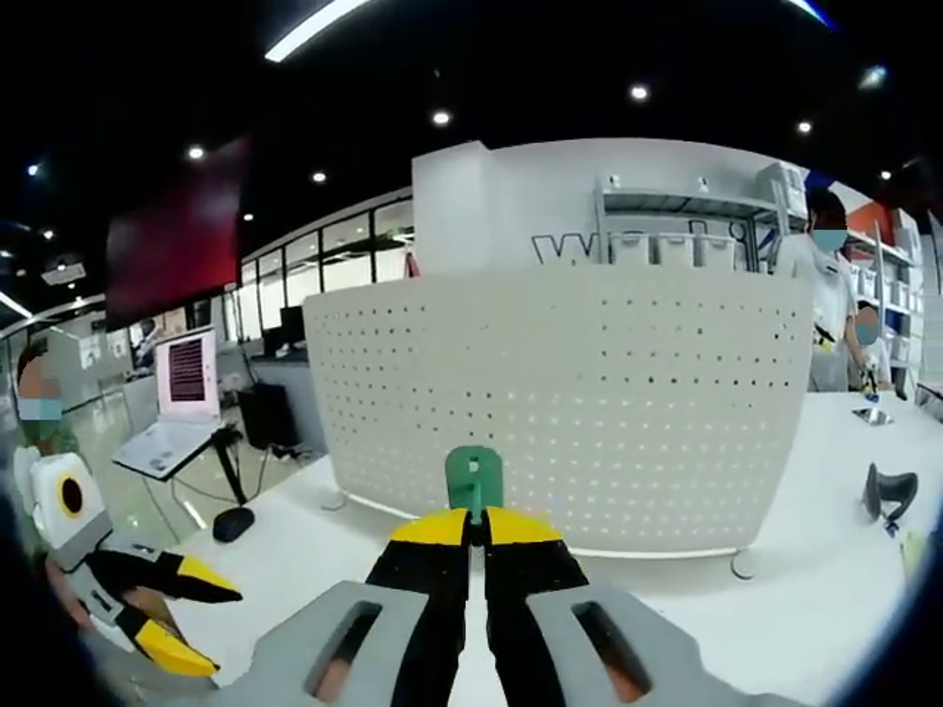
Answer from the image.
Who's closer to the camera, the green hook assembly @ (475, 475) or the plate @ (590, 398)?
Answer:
The green hook assembly, by the look of it.
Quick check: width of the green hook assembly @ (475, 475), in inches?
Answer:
The green hook assembly @ (475, 475): about 1.0 in.
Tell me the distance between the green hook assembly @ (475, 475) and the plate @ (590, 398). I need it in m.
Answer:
Somewhere around 0.223 m.
